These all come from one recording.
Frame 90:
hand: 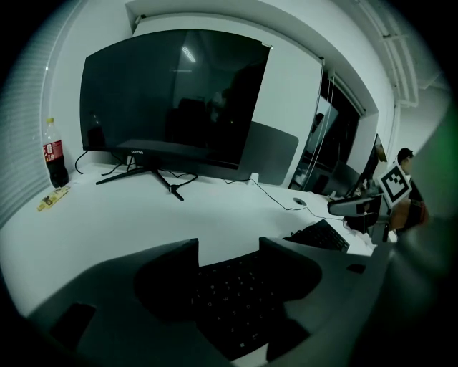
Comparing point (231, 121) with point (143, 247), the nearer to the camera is point (143, 247).
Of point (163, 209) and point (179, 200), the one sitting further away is point (179, 200).
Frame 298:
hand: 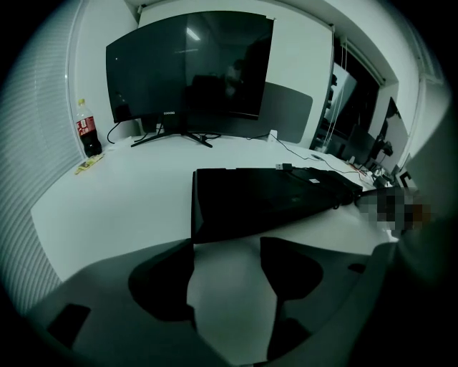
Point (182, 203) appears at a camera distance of 15.5 cm.
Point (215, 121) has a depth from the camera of 43.6 cm.
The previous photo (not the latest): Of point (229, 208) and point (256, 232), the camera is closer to point (256, 232).
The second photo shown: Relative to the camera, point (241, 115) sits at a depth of 32.3 cm.
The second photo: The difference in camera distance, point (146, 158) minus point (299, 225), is 11.3 cm.
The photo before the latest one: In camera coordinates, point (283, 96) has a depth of 48.8 cm.
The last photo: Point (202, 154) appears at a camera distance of 29.6 cm.
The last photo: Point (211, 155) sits 29.0 cm from the camera.
